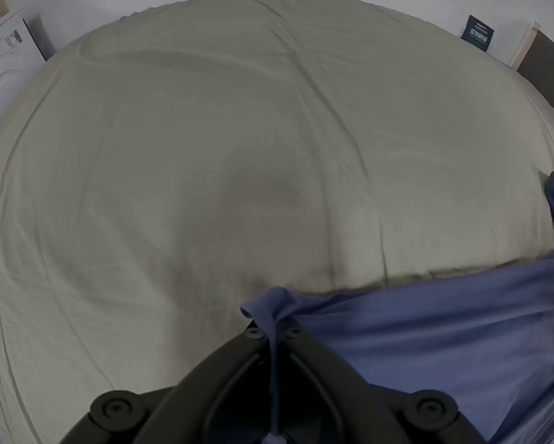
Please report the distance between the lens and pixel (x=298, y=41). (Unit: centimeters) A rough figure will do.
22
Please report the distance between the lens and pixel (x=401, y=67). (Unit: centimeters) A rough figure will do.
22
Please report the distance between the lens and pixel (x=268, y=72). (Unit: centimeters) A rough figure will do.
19
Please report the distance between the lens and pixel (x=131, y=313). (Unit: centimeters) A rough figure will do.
10
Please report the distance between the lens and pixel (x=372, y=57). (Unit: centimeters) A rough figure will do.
22
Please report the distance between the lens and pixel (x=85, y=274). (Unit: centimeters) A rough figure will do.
11
